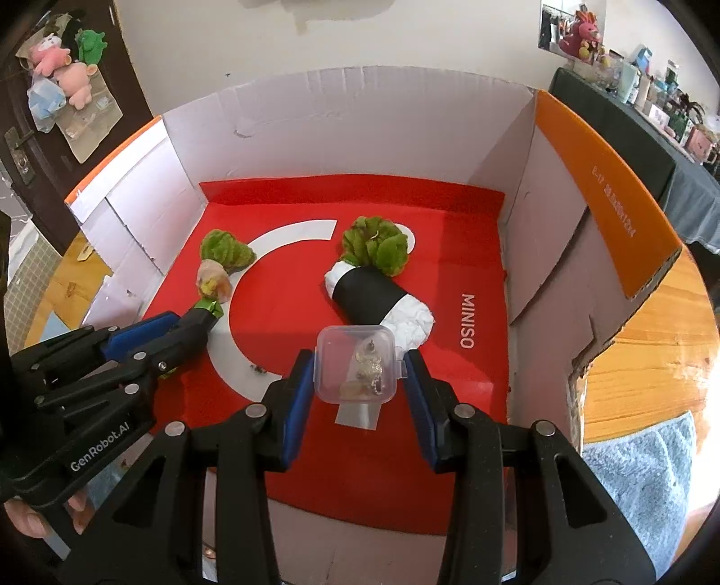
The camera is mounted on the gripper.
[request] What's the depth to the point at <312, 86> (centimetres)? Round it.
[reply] ~14 cm.
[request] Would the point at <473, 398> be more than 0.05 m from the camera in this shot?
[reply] Yes.
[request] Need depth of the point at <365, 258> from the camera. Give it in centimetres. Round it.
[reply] ~16 cm.
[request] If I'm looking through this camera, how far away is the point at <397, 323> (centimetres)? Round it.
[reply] ~13 cm.
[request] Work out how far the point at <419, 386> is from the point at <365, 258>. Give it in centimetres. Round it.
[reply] ~9 cm.
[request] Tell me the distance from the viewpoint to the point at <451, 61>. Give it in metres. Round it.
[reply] ~0.70 m.
